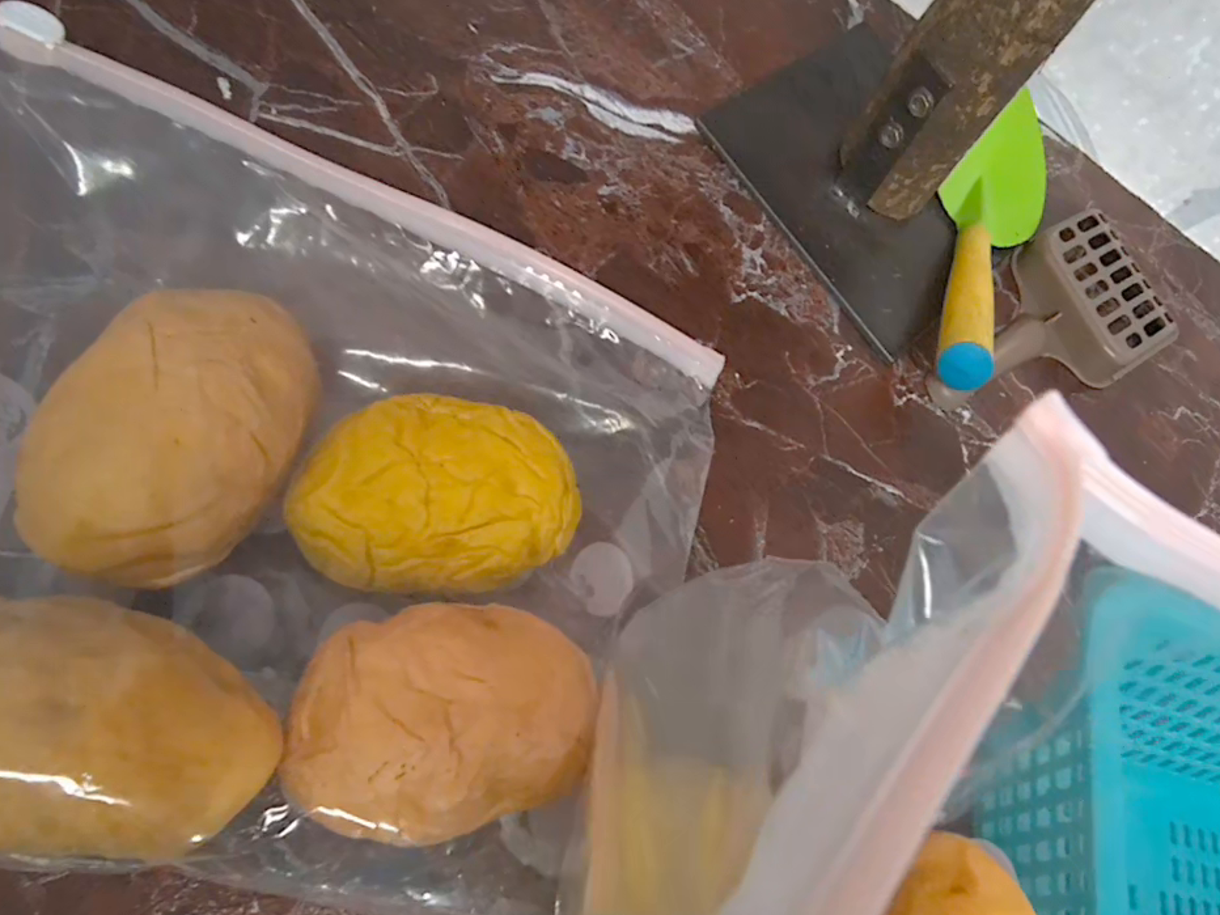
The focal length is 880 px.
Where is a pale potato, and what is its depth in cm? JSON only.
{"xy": [169, 420], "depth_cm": 22.7}
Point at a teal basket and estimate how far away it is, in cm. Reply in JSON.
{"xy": [1182, 808], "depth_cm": 41.6}
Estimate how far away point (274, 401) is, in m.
0.248
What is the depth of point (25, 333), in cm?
27.0
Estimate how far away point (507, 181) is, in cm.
36.4
